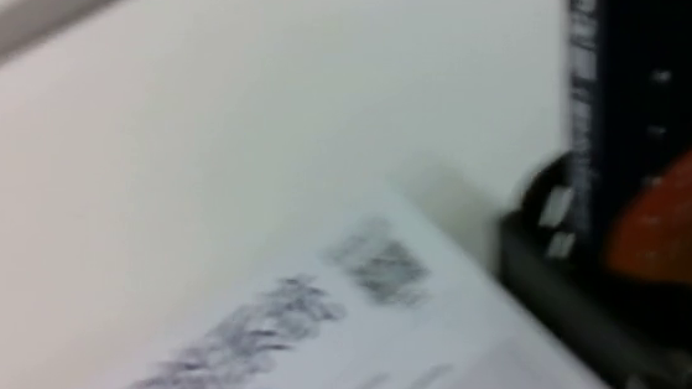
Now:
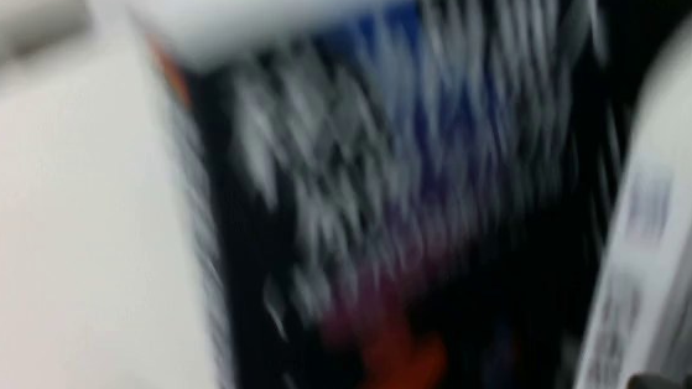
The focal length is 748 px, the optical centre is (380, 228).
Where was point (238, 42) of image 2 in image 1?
out of view
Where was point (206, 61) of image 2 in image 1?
out of view
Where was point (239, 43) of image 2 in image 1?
out of view
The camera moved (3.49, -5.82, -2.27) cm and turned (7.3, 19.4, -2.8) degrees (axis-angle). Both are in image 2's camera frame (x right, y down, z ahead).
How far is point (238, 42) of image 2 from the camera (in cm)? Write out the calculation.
Same point in image 1: out of view, so can't triangulate
Depth: about 18.1 cm
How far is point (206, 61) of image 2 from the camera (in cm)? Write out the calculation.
Same point in image 1: out of view, so can't triangulate
Depth: about 17.4 cm
